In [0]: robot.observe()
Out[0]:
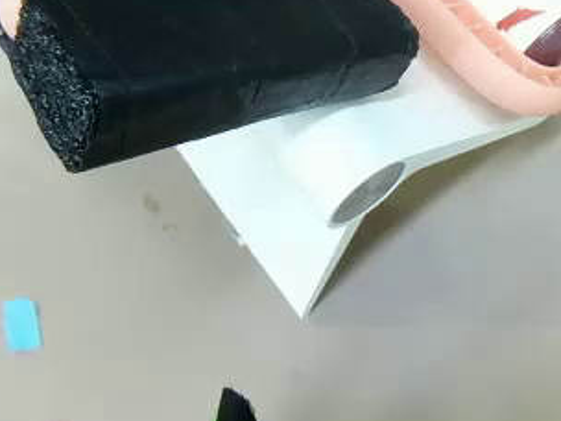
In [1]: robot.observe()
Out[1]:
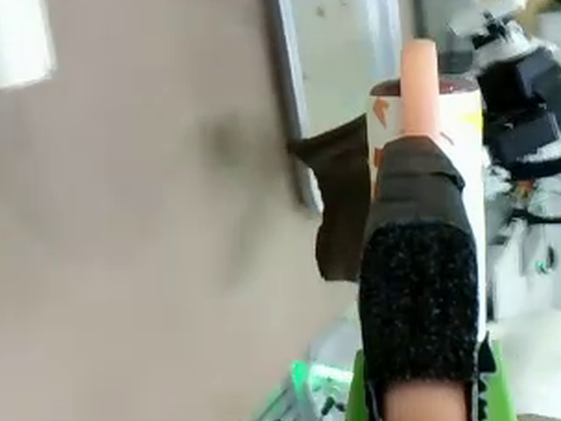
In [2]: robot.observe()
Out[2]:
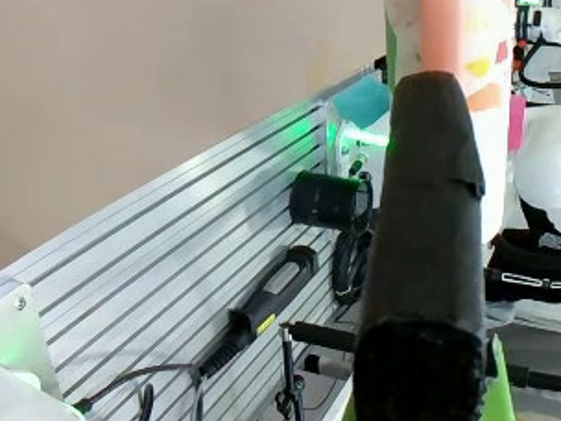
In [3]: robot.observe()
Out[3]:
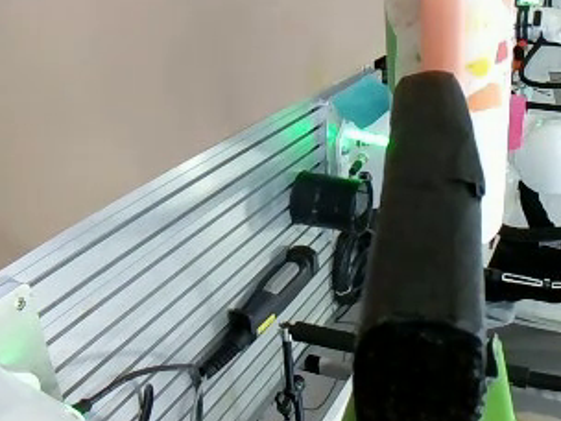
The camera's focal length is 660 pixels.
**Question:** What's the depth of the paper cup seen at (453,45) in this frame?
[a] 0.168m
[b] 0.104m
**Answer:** [a]

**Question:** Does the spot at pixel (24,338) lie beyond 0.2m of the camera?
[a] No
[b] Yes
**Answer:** [b]

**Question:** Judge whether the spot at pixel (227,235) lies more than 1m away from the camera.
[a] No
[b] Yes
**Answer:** [a]

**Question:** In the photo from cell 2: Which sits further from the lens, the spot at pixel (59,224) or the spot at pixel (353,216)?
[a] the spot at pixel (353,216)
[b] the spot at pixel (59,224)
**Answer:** [a]

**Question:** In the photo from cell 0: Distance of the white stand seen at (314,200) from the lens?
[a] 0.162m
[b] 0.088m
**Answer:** [a]

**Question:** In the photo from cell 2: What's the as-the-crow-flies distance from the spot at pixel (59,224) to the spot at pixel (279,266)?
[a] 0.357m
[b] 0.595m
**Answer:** [b]

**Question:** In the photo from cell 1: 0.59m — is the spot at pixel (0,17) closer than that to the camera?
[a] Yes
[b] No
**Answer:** [a]

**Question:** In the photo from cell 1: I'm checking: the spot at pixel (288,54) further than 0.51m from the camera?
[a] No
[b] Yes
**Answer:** [b]

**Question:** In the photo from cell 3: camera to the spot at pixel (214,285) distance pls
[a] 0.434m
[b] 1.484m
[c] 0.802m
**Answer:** [c]

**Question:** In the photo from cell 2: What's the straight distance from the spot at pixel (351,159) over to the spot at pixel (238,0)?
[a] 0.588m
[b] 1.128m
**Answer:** [a]

